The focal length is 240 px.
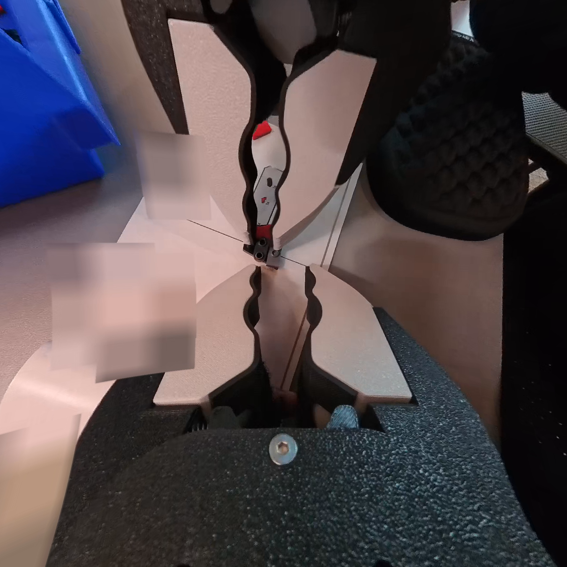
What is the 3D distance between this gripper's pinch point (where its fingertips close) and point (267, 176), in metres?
0.071

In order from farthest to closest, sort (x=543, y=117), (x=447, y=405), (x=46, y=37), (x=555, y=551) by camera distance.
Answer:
(x=543, y=117) → (x=555, y=551) → (x=46, y=37) → (x=447, y=405)

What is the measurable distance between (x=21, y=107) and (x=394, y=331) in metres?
0.165

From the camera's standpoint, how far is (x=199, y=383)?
0.221ft

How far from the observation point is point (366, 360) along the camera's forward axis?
73mm

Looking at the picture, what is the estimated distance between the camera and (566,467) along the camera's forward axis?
136 mm

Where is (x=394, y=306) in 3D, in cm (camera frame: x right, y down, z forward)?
(7.6, 1.6, 16.3)

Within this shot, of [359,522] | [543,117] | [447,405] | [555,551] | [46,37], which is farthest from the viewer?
[543,117]

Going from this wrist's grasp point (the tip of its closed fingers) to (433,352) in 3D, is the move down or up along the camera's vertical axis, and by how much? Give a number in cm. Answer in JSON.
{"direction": "down", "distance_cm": 5.5}

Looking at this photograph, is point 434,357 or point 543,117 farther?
point 543,117

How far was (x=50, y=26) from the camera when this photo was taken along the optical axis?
108 mm

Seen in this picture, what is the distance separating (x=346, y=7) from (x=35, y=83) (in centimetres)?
11.1

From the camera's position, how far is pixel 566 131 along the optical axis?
27.1 cm

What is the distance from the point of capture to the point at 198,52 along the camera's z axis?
0.077 meters

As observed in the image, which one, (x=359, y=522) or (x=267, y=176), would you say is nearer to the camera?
(x=359, y=522)

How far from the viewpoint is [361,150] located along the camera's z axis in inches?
3.56

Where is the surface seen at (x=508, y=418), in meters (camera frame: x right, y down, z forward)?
(0.148, 0.088, 0.156)

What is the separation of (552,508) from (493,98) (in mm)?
280

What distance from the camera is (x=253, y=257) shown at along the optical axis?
0.153m

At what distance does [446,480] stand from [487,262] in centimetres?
19.2

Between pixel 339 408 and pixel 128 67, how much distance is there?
24.6 cm

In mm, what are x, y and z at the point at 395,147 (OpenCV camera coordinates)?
(79, -96, 168)

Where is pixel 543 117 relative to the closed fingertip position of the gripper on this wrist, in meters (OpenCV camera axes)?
(0.296, -0.180, 0.126)

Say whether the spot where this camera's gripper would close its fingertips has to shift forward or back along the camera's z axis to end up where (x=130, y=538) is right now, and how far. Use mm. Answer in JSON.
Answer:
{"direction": "back", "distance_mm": 105}

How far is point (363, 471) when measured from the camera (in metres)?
0.046

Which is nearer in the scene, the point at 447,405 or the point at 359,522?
the point at 359,522

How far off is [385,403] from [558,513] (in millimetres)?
174
